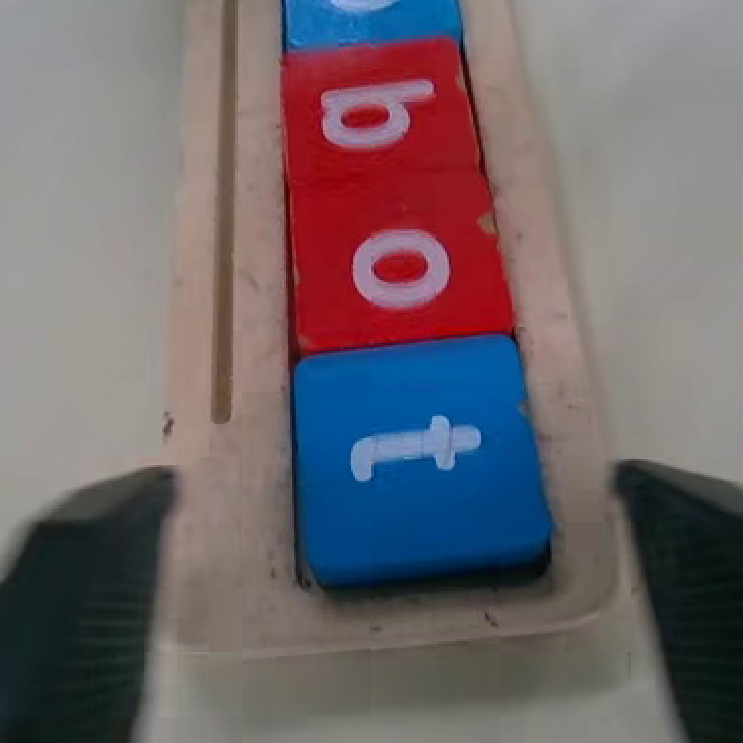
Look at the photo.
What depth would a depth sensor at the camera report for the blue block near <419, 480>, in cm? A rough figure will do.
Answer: 10 cm
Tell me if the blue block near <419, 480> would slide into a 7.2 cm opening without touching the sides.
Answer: yes
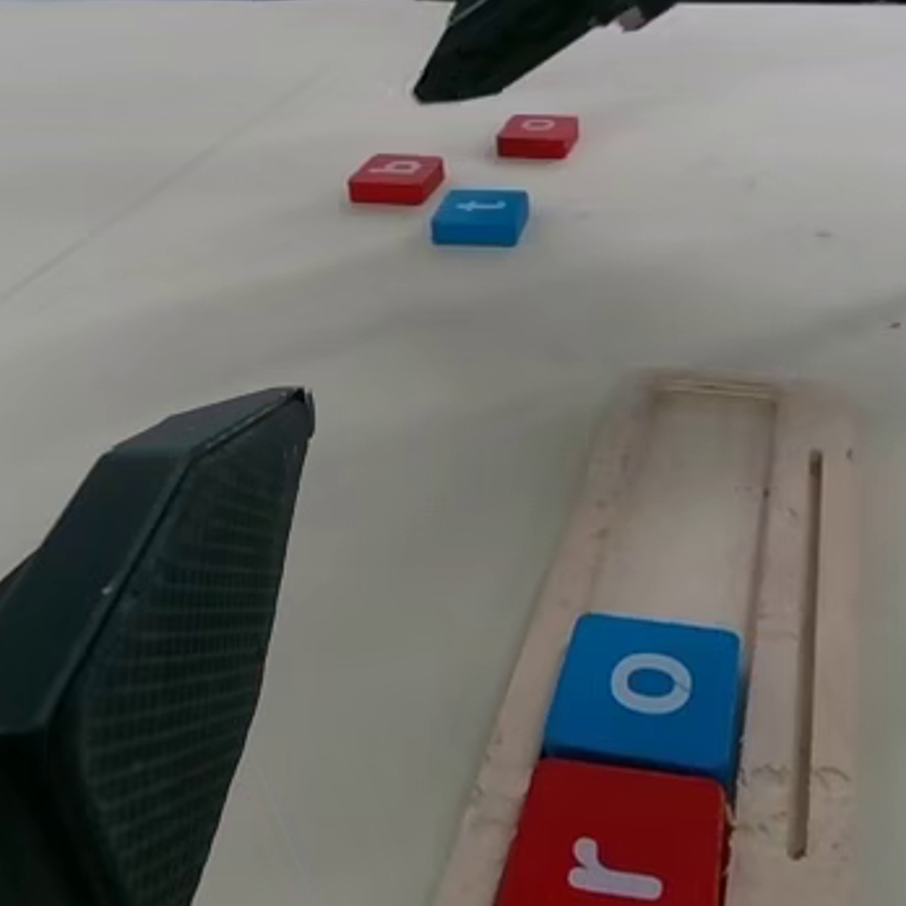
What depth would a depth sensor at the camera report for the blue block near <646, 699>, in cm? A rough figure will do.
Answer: 17 cm
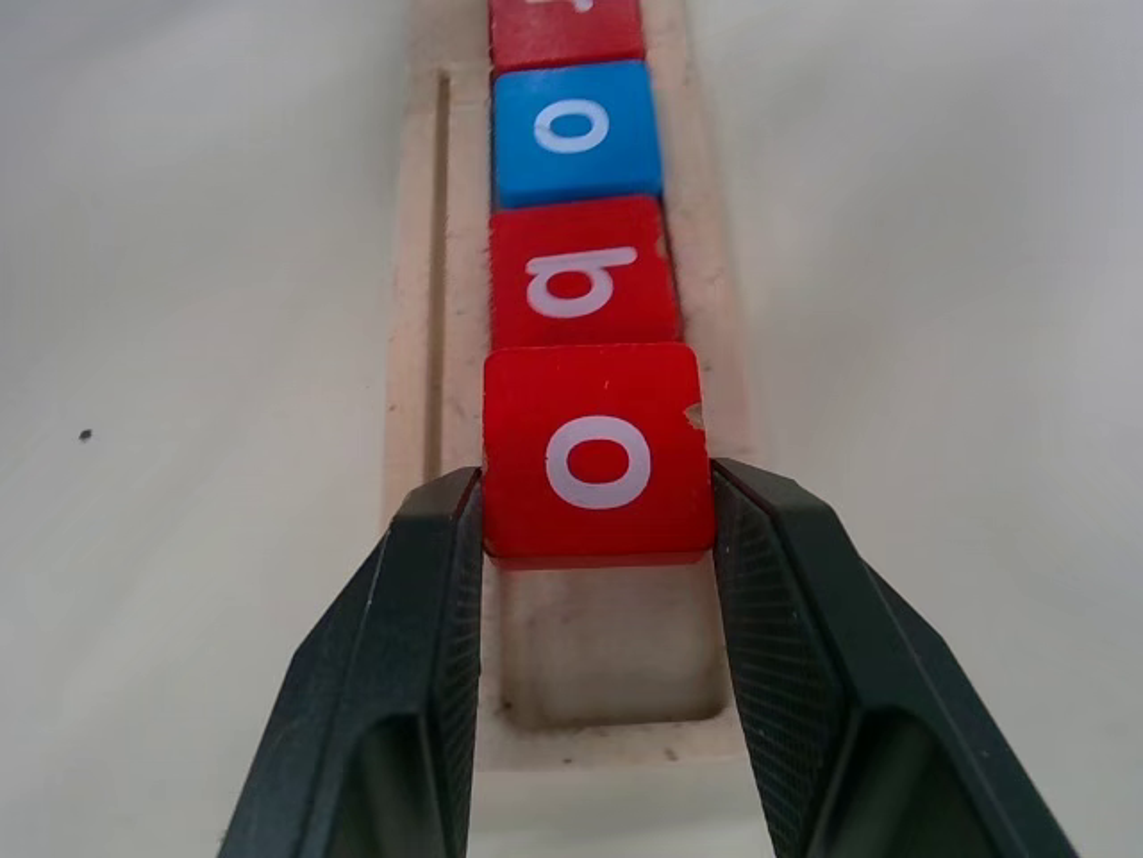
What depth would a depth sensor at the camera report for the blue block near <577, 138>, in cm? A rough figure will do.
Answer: 13 cm
